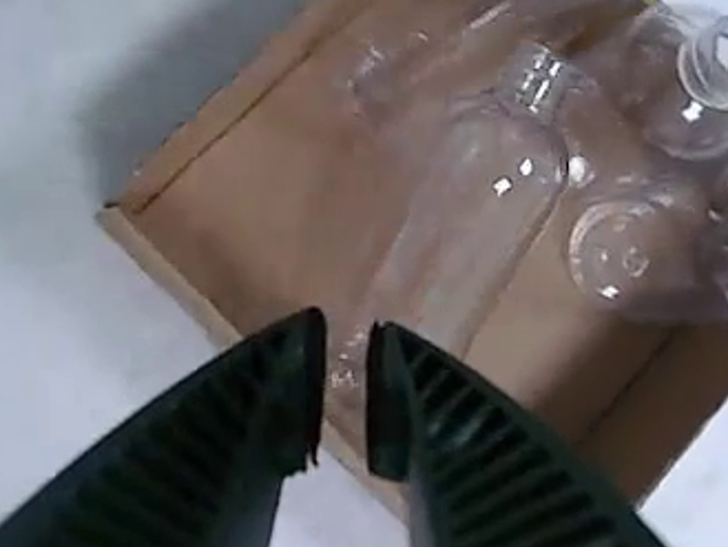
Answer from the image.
What's the depth of the spot at (45, 3) in this frame?
a. 65.0 cm b. 14.7 cm c. 136.6 cm d. 31.0 cm
Answer: d. 31.0 cm
What's the depth of the spot at (1, 415) in this frame?
a. 18.0 cm b. 30.2 cm
Answer: b. 30.2 cm
What's the depth of the spot at (12, 78) in this frame?
a. 48.4 cm b. 30.7 cm c. 76.3 cm
Answer: b. 30.7 cm
What's the depth of the spot at (698, 317) in this frame?
a. 18.6 cm b. 32.6 cm
Answer: b. 32.6 cm
What's the depth of the spot at (9, 499) in this frame?
a. 30.1 cm b. 66.0 cm c. 13.7 cm
Answer: a. 30.1 cm
What's the depth of the spot at (32, 246) in this frame?
a. 30.6 cm b. 47.4 cm
Answer: a. 30.6 cm
What is the true 3D distance from the spot at (698, 317) to the spot at (9, 499)?
a. 22.1 cm b. 14.1 cm
Answer: a. 22.1 cm
